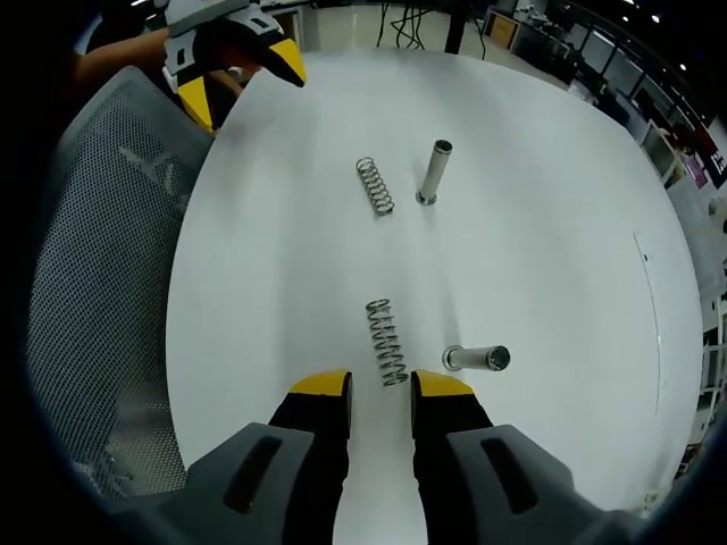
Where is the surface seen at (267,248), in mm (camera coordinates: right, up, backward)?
(-77, 15, -164)

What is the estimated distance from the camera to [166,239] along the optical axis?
18.5 centimetres

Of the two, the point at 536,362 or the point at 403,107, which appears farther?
the point at 403,107

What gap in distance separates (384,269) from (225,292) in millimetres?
116

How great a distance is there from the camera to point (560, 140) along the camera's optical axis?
24.6 centimetres

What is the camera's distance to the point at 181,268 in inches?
6.16

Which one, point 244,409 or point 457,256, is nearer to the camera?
point 244,409

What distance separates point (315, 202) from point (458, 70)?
1.235ft

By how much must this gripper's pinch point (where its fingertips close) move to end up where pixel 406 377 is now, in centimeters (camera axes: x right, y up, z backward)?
(1.6, -0.4, -0.9)

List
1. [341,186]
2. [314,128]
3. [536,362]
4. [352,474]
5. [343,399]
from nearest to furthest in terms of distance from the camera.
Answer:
1. [343,399]
2. [352,474]
3. [536,362]
4. [341,186]
5. [314,128]

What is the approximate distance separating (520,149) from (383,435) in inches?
12.35

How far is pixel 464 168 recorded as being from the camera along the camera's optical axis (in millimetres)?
199

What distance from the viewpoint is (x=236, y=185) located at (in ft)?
0.612

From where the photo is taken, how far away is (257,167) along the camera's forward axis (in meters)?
0.194

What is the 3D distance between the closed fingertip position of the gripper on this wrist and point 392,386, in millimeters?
15

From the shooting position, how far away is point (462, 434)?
0.053m

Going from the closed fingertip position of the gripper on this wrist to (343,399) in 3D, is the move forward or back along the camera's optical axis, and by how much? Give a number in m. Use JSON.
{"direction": "back", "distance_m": 0.040}

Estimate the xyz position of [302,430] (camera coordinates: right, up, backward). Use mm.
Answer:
(-24, -55, -65)

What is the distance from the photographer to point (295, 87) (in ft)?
0.835

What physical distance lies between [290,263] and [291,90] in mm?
267

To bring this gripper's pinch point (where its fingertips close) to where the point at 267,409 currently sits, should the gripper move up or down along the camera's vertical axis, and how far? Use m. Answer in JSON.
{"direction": "down", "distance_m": 0.028}

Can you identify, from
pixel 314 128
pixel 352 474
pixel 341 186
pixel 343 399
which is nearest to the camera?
pixel 343 399

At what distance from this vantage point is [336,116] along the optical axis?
22.4 cm

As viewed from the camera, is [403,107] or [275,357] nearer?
[275,357]

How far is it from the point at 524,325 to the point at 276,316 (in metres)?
0.174

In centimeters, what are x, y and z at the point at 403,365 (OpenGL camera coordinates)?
(1.9, -5.8, -13.7)

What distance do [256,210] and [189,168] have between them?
0.141 metres
